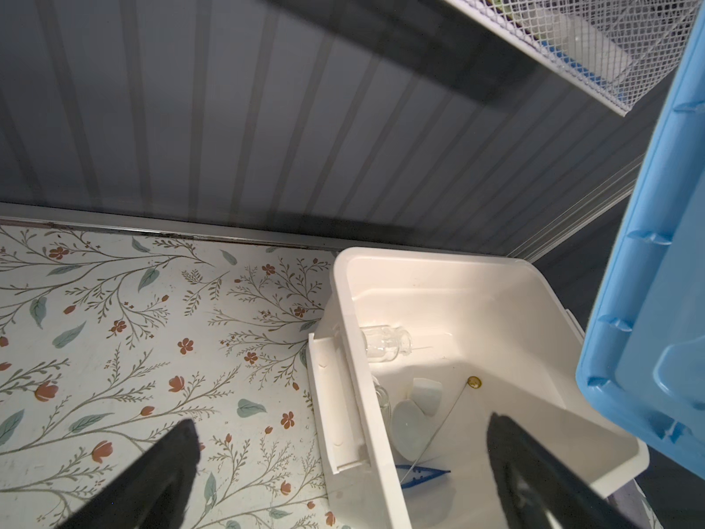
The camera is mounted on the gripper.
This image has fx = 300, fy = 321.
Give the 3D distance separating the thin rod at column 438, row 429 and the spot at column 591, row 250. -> Roughly 53.4 cm in a straight line.
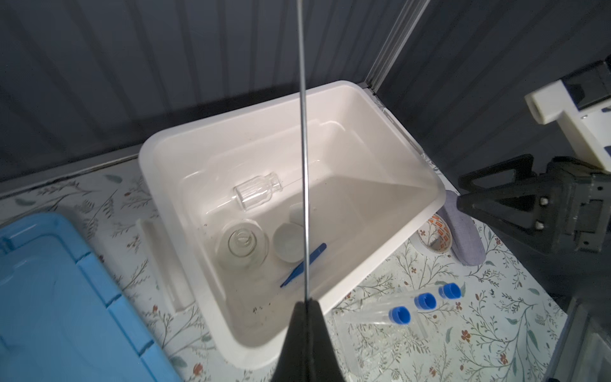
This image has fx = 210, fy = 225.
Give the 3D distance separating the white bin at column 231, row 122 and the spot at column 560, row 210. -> Roughly 32.9 cm in a straight line.
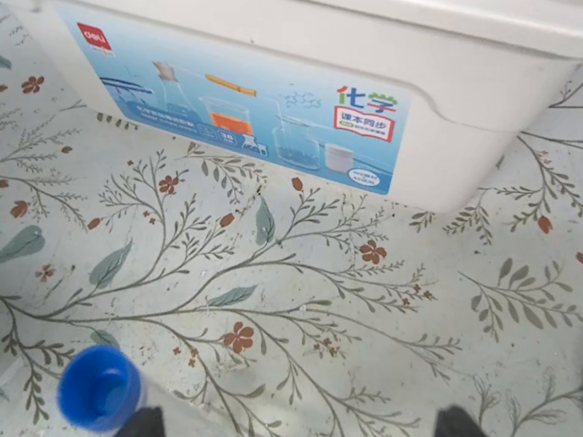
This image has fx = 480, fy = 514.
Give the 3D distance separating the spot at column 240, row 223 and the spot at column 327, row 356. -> Roughly 9.1 cm in a straight line.
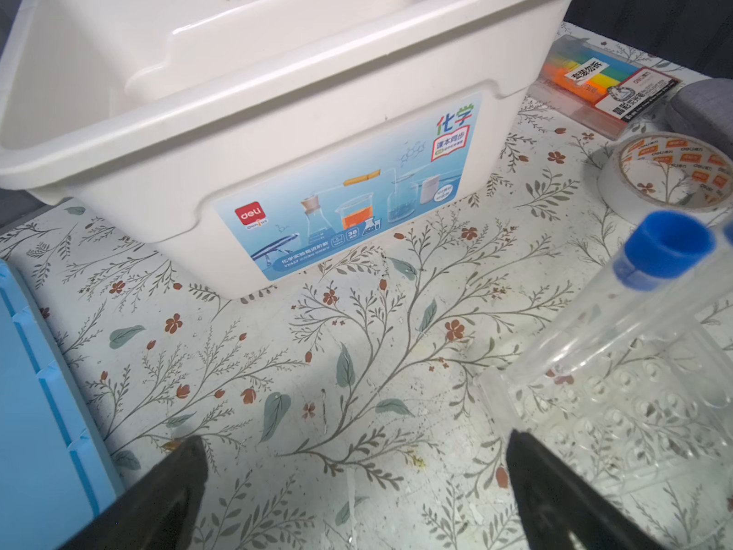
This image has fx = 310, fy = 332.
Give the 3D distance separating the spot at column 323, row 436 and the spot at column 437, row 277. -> Roughly 14.8 cm in a straight line.
